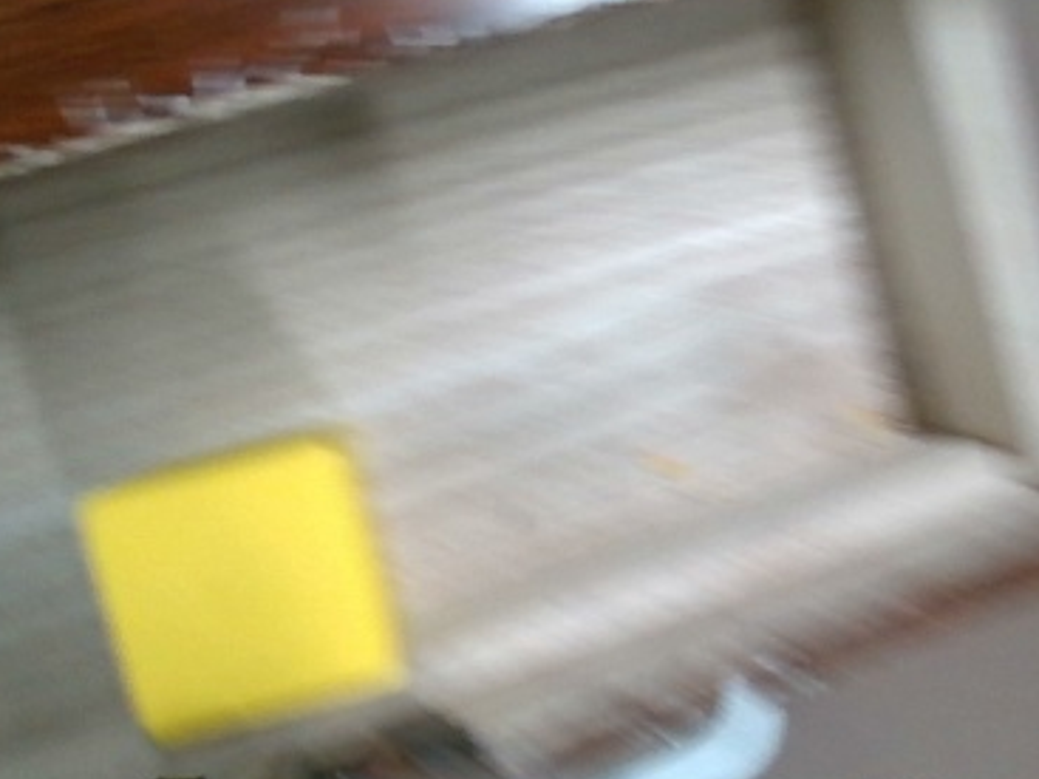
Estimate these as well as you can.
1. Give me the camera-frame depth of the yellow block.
Estimated at 20.7 cm.
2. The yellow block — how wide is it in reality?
I'd say 5.1 cm.
